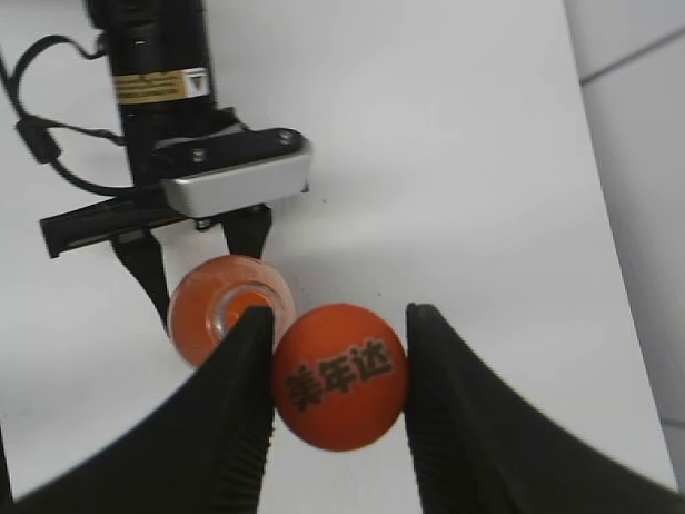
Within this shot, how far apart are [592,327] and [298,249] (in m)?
0.304

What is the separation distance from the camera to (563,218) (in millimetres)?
550

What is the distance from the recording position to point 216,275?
0.248 m

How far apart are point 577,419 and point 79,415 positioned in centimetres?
43.1

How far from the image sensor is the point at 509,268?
1.723 feet

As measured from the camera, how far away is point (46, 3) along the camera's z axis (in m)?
0.427

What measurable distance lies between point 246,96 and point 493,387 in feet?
1.415

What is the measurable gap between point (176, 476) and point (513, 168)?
525 mm

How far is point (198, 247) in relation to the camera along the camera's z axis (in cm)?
44.1

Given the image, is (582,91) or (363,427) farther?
(582,91)

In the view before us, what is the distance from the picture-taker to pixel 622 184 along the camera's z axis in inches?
23.51

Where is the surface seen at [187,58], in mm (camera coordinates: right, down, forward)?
(-84, -107, 293)

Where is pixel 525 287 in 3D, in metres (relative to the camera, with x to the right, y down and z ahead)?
(0.176, 0.029, 0.528)

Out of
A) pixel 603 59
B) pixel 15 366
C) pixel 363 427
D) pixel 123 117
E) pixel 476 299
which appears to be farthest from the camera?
pixel 603 59

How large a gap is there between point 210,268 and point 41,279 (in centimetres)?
22.0

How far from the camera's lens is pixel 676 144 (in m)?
0.538

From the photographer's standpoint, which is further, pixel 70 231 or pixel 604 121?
pixel 604 121

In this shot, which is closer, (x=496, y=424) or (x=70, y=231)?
(x=496, y=424)

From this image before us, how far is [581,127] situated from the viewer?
0.572 meters

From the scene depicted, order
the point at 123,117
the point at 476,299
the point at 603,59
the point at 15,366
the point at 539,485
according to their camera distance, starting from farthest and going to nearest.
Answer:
the point at 603,59, the point at 476,299, the point at 15,366, the point at 123,117, the point at 539,485

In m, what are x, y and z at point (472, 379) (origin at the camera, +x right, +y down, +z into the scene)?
(0.020, 0.019, 0.087)

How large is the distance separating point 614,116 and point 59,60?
0.543m

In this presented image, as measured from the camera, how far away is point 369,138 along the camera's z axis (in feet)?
1.641
